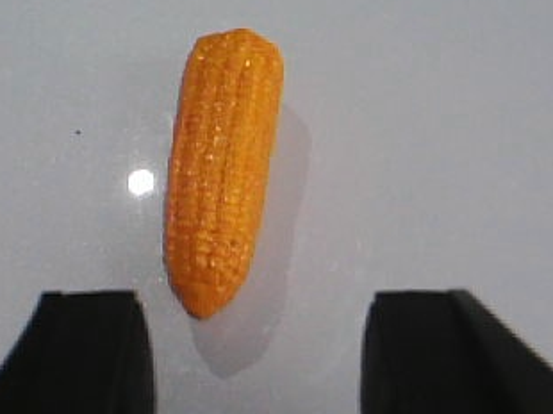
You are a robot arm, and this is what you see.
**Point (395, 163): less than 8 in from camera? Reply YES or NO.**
NO.

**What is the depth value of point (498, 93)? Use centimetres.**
~42.3 cm.

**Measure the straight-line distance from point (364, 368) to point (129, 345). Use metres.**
~0.032 m.

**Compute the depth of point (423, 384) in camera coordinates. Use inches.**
~3.9 in.

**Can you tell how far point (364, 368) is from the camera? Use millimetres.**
~117 mm.

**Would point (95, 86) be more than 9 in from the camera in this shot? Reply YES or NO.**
YES.

